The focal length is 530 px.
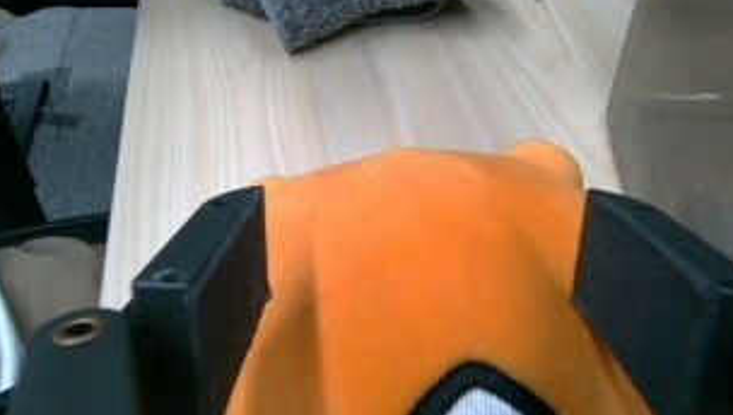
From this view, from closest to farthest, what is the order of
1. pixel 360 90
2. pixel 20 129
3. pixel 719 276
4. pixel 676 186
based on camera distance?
pixel 719 276, pixel 676 186, pixel 360 90, pixel 20 129

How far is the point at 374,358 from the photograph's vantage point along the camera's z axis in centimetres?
9.3

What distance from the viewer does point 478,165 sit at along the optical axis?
0.121 m

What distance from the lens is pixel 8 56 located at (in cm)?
142.6

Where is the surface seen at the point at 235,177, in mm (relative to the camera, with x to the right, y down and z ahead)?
(-65, -15, 258)

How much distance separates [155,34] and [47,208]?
95.1cm

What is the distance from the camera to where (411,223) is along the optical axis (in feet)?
0.313

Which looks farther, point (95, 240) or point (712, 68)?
point (95, 240)

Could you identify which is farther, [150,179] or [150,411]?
[150,179]

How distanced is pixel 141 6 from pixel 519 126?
267 mm

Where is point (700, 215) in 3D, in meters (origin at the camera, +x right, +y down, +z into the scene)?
(0.111, 0.003, 0.172)

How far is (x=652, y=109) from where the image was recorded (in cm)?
21.0

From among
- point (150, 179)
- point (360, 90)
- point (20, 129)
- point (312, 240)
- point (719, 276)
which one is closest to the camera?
point (719, 276)

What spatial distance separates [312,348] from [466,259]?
29mm

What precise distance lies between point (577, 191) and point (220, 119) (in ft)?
0.669

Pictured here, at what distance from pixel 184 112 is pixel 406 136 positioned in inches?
4.85

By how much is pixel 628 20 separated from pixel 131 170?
305 mm

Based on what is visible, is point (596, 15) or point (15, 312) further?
point (596, 15)

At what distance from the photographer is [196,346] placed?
0.066 metres

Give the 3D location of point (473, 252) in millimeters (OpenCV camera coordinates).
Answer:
(18, 7, 89)

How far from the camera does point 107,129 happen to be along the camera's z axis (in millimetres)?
1244

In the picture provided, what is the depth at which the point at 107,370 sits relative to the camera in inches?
2.24

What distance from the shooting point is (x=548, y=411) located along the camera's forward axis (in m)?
0.088
